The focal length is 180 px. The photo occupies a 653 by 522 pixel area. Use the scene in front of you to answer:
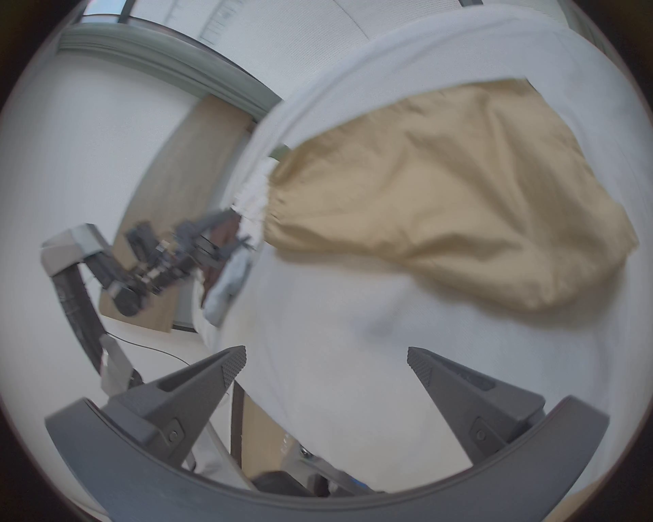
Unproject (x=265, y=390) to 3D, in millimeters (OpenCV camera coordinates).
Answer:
(-105, 223, 253)

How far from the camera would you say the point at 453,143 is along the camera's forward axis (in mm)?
131

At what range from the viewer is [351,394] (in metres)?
0.161

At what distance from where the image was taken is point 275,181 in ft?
1.092

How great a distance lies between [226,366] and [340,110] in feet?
1.594

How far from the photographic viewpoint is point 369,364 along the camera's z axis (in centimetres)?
16.1

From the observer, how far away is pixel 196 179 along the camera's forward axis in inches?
31.08

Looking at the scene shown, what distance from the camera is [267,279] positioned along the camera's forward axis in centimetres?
33.7

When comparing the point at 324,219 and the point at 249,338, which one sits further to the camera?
the point at 249,338

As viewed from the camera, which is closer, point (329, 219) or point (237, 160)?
point (329, 219)

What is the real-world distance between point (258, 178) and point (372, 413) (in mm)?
512

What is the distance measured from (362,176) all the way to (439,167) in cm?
9.5

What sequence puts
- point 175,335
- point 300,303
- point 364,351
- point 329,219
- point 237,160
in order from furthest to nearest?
point 237,160 > point 175,335 > point 300,303 > point 329,219 > point 364,351

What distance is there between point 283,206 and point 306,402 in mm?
301

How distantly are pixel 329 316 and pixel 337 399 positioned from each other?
0.327 ft

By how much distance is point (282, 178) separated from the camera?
1.059 ft

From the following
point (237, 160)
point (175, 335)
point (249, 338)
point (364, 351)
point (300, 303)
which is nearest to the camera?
point (364, 351)

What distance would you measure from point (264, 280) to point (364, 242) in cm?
24.0

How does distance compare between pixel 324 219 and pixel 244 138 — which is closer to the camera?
pixel 324 219

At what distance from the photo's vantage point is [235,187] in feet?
2.449

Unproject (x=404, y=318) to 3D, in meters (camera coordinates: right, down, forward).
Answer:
(0.073, 0.054, 0.153)

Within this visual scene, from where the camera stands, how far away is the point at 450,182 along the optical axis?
149 millimetres

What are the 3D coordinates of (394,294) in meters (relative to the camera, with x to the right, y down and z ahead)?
(0.068, 0.033, 0.167)
